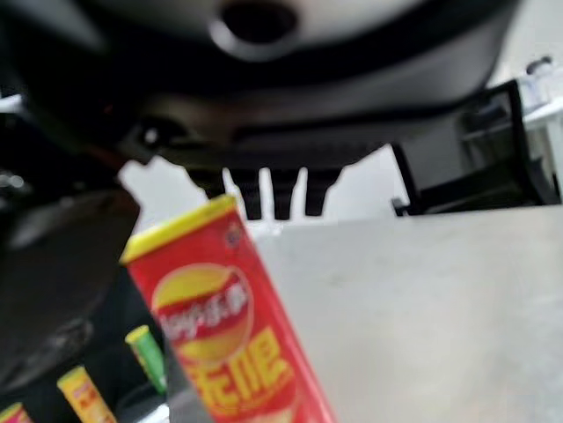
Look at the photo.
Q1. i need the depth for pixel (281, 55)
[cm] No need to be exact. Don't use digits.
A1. five centimetres

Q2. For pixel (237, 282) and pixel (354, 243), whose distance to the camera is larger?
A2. pixel (354, 243)

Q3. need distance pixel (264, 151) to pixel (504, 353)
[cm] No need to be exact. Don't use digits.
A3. twenty-seven centimetres

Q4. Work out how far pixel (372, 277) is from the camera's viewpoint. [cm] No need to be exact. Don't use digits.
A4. forty-three centimetres

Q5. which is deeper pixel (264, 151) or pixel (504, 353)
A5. pixel (504, 353)

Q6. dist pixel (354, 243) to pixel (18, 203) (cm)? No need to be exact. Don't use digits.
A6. sixty centimetres

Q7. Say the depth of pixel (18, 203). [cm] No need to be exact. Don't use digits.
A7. six centimetres

